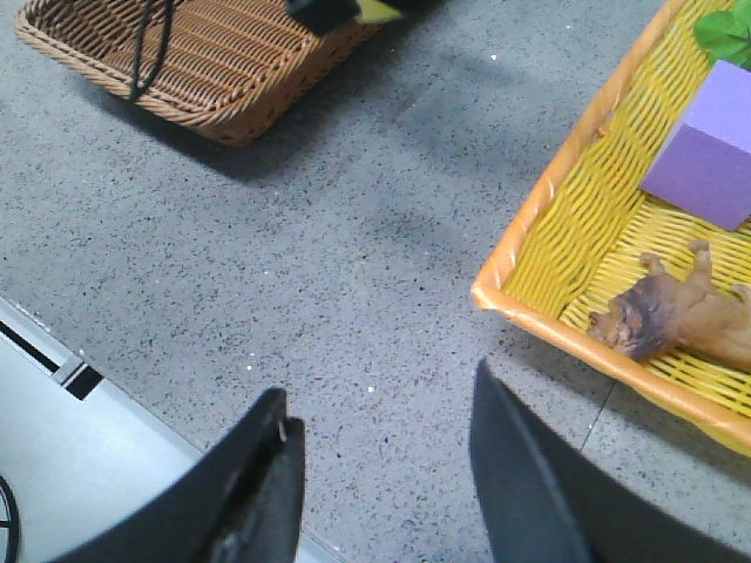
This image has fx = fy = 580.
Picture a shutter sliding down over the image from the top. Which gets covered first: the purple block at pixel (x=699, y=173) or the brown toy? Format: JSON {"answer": "the purple block"}
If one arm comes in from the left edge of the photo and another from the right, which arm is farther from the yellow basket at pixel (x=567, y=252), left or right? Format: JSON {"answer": "left"}
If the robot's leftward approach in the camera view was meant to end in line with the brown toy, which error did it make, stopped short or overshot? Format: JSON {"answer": "overshot"}
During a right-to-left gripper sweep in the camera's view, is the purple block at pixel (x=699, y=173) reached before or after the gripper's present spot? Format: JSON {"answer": "before"}
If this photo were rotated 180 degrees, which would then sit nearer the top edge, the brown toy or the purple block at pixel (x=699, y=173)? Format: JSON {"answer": "the brown toy"}
